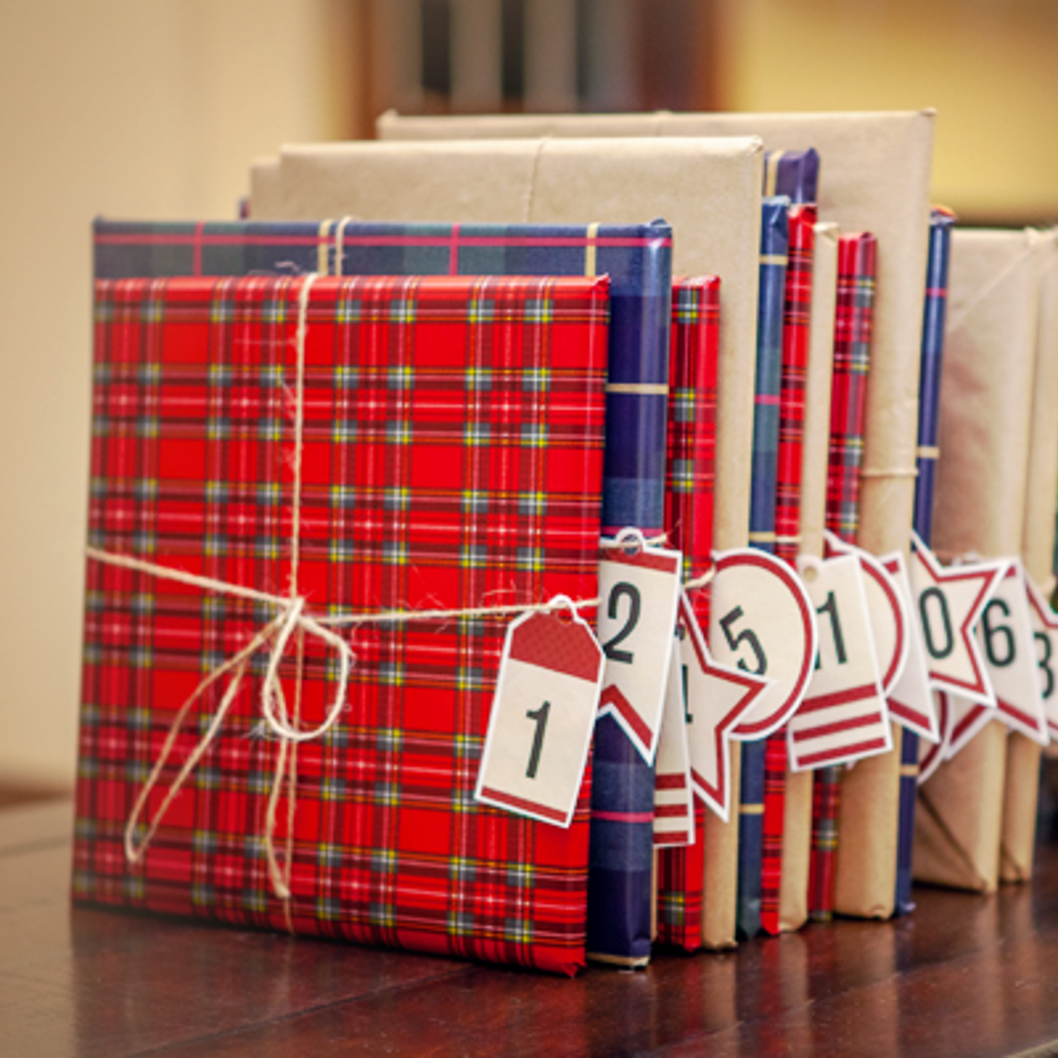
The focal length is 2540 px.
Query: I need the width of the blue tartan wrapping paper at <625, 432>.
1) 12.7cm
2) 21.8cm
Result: 2)
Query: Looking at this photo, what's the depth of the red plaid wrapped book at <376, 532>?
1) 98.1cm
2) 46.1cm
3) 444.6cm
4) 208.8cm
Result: 1)
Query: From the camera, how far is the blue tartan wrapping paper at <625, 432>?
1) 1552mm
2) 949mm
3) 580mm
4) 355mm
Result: 2)
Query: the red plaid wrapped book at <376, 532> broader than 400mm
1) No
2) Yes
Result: 1)
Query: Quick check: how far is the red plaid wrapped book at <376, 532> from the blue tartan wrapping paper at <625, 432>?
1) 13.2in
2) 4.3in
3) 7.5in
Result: 2)
